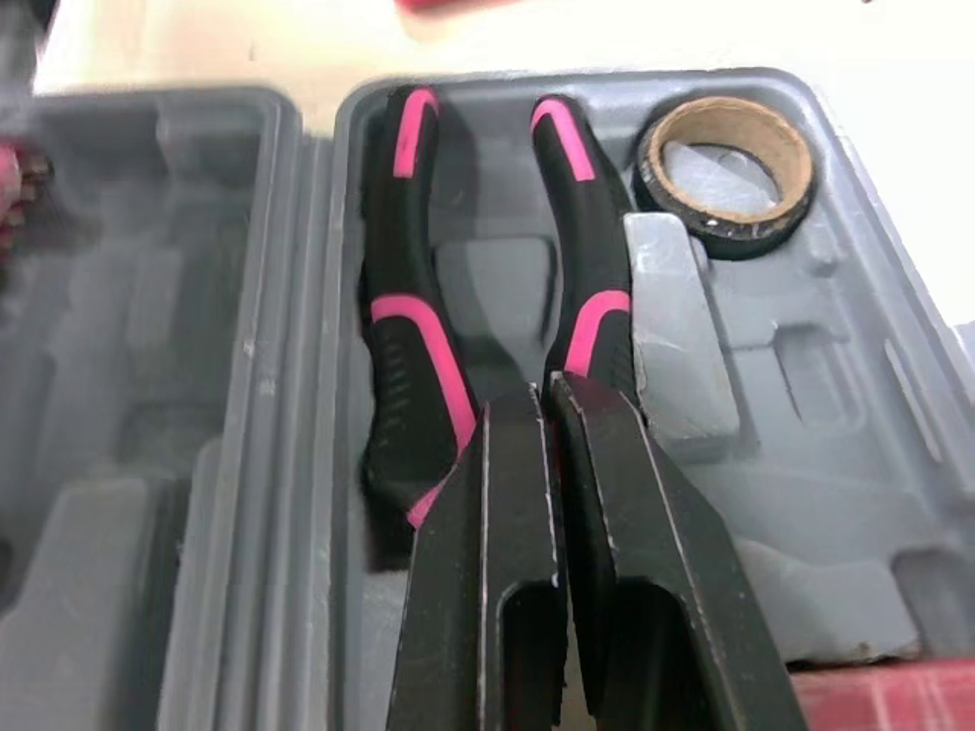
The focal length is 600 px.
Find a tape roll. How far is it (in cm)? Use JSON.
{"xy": [742, 125], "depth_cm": 14.1}
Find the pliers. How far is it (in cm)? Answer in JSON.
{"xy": [473, 472], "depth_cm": 7.1}
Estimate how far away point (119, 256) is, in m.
0.135
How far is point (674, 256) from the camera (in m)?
0.127
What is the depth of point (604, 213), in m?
0.124
